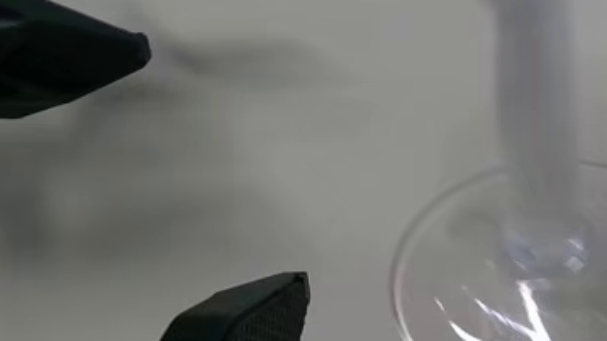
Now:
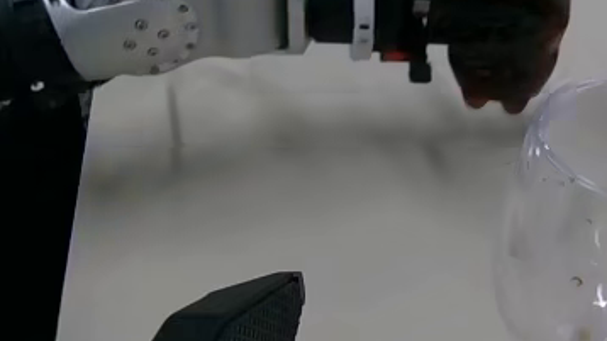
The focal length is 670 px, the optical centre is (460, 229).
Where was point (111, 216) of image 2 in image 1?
out of view
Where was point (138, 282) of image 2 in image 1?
out of view
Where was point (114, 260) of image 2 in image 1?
out of view
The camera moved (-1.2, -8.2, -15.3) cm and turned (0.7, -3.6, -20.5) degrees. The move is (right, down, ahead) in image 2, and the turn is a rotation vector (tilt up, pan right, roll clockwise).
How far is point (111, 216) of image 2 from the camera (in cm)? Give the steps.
In image 1: out of view, so can't triangulate
Depth by eye: about 37.7 cm
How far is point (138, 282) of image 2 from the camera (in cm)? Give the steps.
In image 1: out of view, so can't triangulate
Depth by eye: about 34.5 cm
